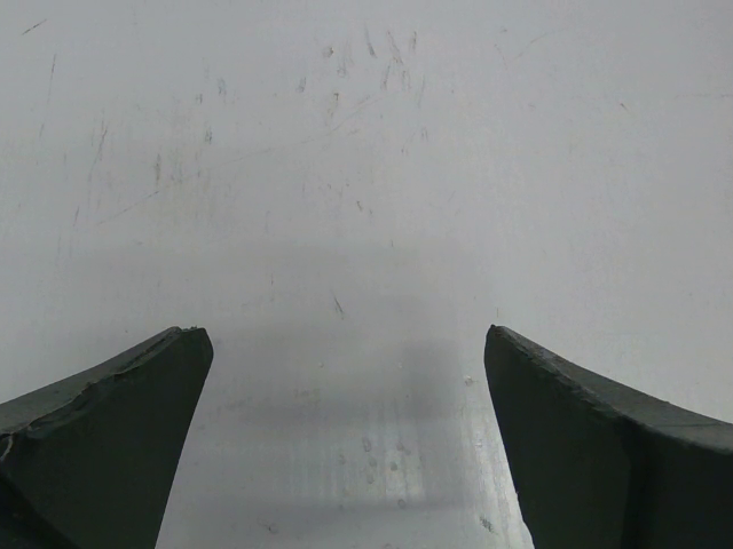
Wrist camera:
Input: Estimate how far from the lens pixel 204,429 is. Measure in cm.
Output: 17.9 centimeters
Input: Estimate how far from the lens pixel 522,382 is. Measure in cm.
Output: 12.2 centimeters
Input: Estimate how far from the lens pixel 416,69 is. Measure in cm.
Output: 22.5 centimeters
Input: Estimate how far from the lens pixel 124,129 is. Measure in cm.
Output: 21.1 centimeters
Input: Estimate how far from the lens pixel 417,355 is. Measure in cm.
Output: 18.9 centimeters
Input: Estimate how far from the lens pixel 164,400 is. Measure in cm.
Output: 11.9 centimeters
